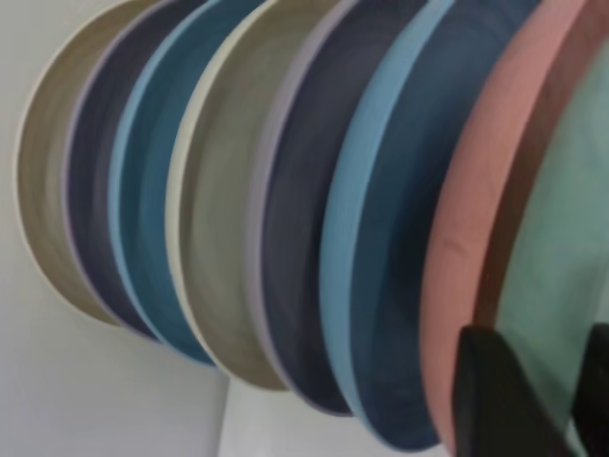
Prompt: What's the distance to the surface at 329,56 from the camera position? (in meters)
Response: 0.193

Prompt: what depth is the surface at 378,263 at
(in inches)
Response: 7.1

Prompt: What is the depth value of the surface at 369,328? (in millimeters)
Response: 186

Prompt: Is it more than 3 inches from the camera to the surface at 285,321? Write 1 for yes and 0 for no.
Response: 1

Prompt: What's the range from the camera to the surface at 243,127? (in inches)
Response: 8.6

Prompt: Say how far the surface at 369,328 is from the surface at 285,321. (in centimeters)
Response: 3.4

